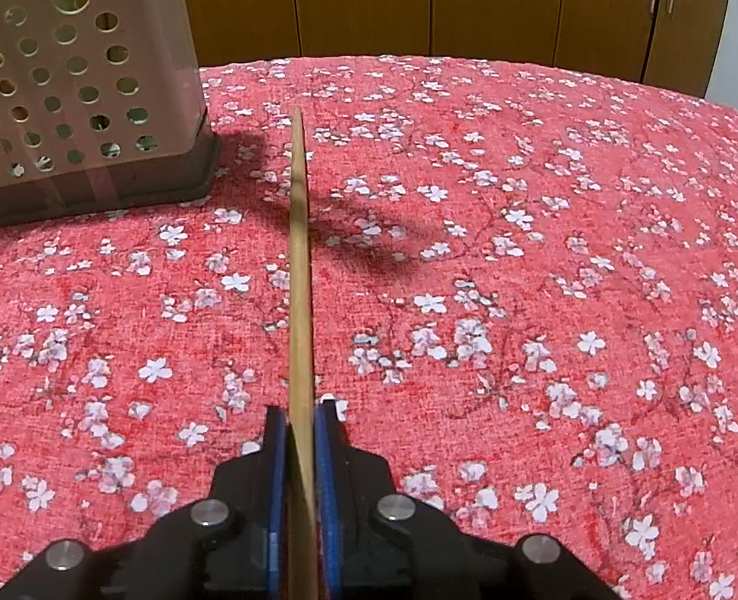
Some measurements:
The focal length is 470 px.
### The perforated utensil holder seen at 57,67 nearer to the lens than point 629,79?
yes

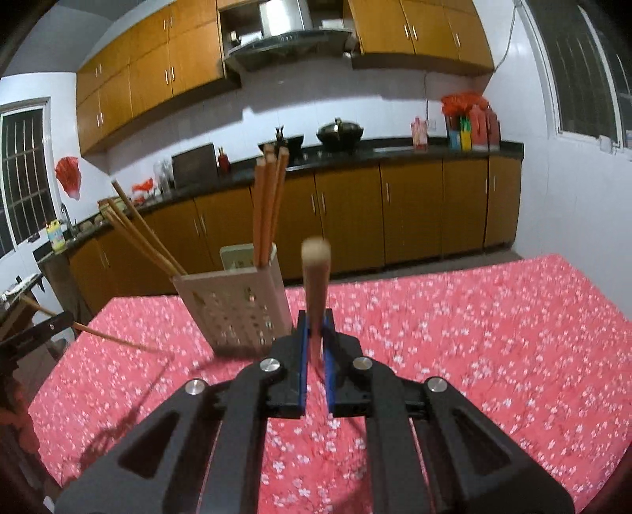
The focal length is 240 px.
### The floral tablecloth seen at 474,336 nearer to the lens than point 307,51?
yes

